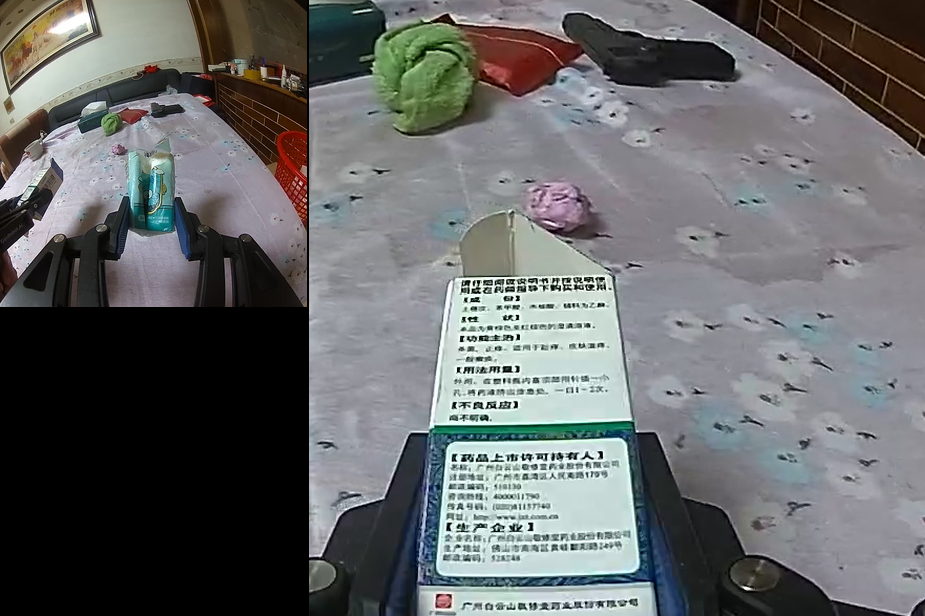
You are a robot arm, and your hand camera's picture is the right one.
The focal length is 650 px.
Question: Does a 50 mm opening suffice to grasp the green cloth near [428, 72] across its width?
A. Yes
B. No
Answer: B.

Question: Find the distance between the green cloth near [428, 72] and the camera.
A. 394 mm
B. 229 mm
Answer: A.

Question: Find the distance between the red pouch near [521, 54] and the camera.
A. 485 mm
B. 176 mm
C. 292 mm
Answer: A.

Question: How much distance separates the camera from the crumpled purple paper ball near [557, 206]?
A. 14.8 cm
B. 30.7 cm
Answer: B.

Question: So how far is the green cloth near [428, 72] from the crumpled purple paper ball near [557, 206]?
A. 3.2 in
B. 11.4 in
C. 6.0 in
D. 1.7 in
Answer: C.

